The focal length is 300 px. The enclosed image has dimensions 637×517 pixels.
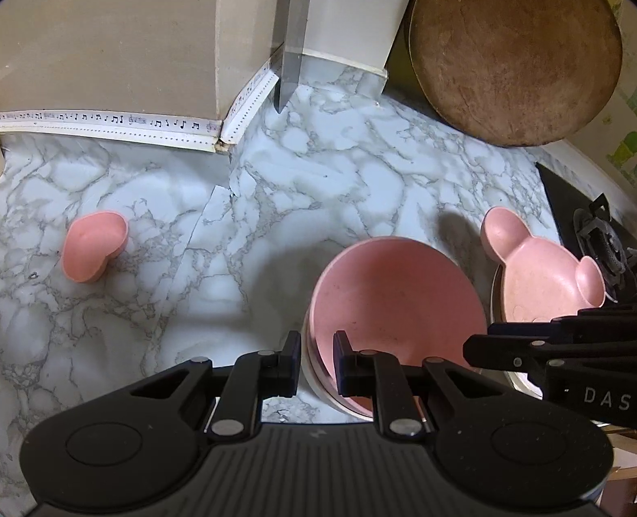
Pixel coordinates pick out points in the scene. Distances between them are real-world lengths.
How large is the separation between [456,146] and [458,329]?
1.148 ft

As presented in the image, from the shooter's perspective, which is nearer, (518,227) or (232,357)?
(232,357)

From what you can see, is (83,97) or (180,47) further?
(83,97)

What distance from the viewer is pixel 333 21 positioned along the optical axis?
32.1cm

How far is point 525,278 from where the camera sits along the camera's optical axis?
279 mm

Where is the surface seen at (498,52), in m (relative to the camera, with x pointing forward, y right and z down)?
(0.292, 0.248, -0.285)

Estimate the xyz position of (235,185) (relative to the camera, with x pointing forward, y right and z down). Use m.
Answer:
(0.290, -0.082, -0.072)

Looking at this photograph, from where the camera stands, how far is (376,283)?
0.184 meters

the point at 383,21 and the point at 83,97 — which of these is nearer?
the point at 83,97

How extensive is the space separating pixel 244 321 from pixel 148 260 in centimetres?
10.4

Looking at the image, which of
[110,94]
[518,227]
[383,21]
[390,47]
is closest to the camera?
[110,94]

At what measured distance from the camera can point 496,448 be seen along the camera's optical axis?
0.045 metres

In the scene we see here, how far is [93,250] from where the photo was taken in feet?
0.724

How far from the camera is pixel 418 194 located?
0.340 metres

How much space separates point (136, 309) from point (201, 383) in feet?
0.580

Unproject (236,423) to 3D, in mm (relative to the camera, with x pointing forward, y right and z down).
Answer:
(59, -18, 37)

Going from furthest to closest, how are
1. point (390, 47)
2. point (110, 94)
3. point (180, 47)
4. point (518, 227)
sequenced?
1. point (390, 47)
2. point (518, 227)
3. point (110, 94)
4. point (180, 47)

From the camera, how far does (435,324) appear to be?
182 millimetres

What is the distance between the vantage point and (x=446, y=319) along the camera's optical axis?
0.179 metres

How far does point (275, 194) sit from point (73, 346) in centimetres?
24.1

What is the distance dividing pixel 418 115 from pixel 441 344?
0.392m

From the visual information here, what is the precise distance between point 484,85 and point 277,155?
0.325 m

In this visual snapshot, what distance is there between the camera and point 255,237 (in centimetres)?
27.1
